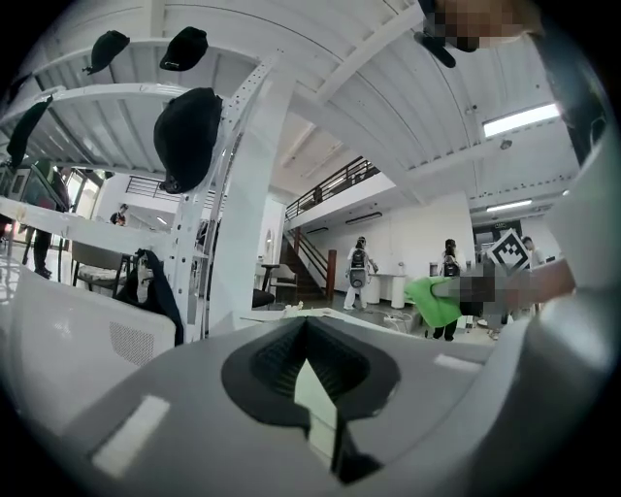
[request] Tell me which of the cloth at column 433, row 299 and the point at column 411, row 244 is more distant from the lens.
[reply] the point at column 411, row 244
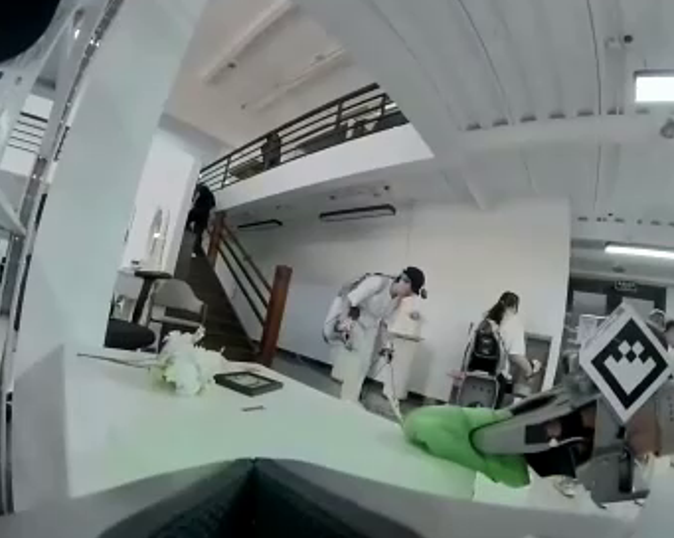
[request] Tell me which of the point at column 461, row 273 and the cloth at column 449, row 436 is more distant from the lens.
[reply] the point at column 461, row 273
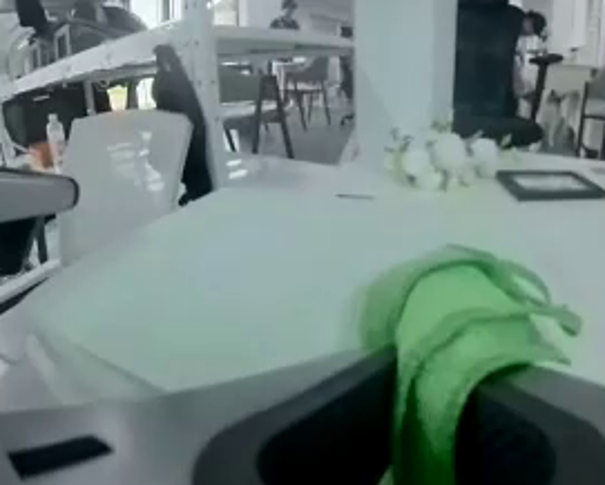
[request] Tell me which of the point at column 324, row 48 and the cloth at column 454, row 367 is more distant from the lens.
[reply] the point at column 324, row 48
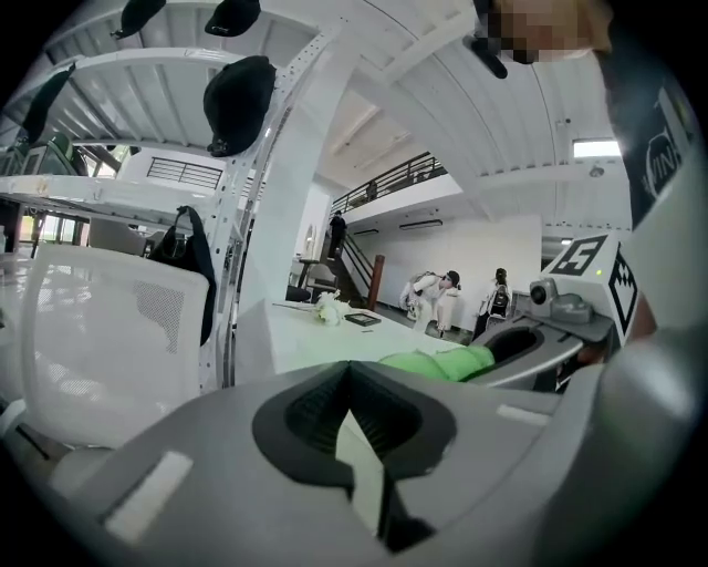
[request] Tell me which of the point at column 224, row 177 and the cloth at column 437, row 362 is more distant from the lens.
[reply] the point at column 224, row 177
